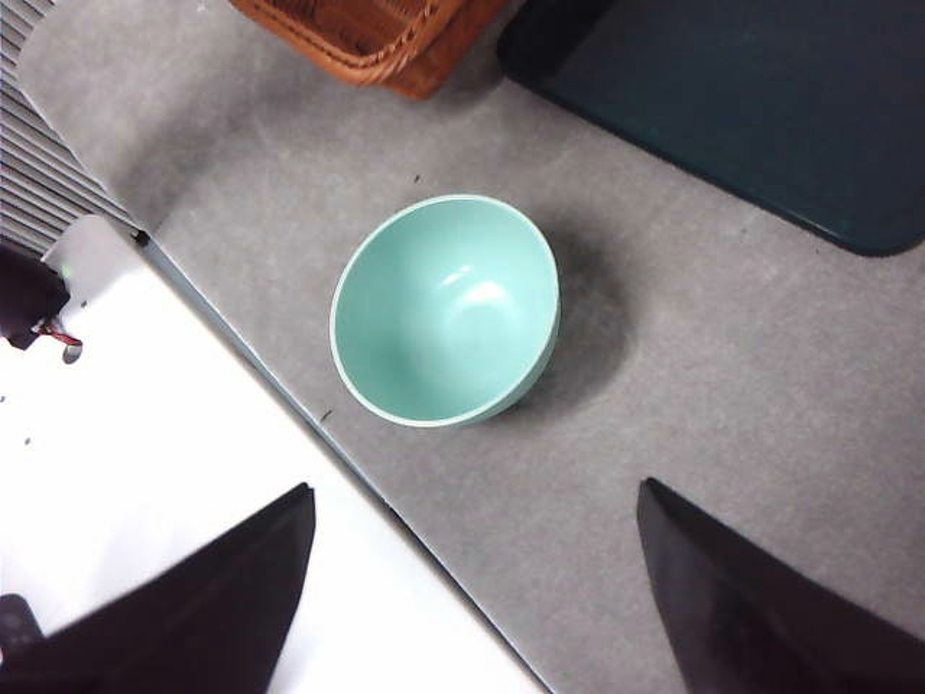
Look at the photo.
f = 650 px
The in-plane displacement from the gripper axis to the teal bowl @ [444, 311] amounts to 1.7 cm to the left and 4.5 cm down.
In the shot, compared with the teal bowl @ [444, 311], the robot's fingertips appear lower.
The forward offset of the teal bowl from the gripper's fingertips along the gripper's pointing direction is 25.0 cm.
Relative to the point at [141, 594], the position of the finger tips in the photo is higher.
